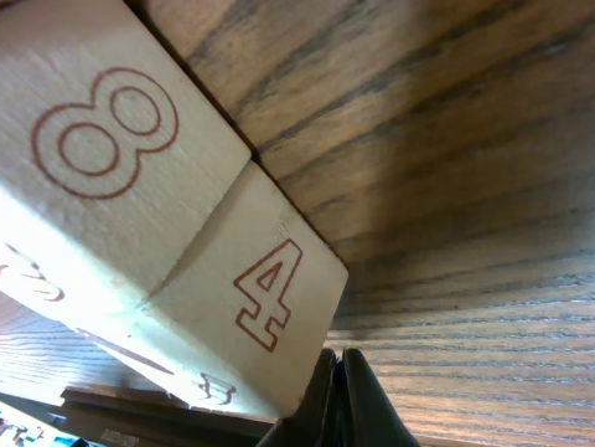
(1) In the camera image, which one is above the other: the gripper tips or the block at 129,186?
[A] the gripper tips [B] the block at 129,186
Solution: [B]
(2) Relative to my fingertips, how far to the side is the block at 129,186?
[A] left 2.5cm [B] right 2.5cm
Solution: [A]
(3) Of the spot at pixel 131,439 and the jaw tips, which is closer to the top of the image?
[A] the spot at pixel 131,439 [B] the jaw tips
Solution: [B]
